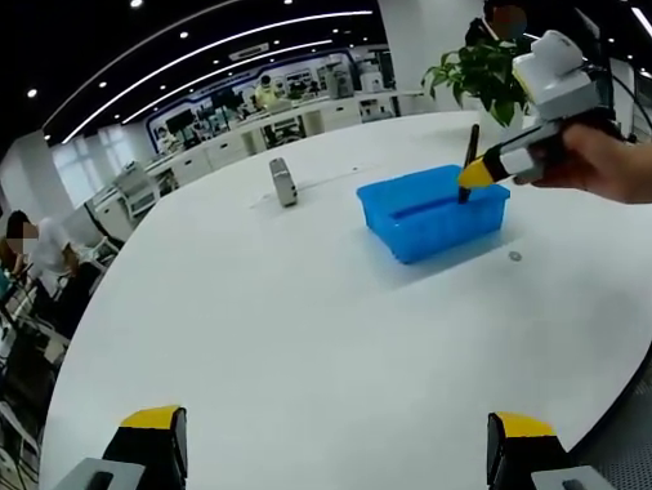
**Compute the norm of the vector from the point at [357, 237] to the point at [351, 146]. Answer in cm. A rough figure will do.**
approx 49 centimetres

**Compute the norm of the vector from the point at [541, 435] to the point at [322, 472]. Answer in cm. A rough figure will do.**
approx 14 centimetres

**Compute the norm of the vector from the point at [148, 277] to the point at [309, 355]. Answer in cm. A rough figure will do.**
approx 38 centimetres

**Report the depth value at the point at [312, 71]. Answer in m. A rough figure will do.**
The depth is 4.81 metres.

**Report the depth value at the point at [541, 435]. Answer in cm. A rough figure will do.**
5 centimetres from the camera.

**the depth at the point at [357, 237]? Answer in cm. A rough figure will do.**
Depth: 35 centimetres.

